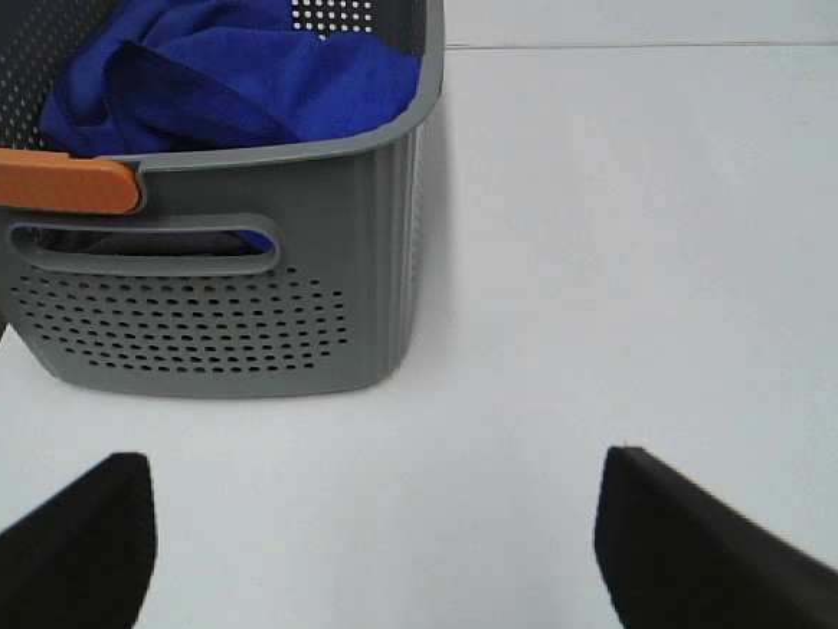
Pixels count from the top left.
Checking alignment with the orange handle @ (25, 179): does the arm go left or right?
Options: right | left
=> left
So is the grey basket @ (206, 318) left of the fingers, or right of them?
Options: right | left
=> left
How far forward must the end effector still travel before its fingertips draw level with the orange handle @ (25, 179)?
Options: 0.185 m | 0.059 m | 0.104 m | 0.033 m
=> 0.185 m
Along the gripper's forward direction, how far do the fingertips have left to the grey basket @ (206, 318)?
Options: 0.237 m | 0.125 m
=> 0.237 m
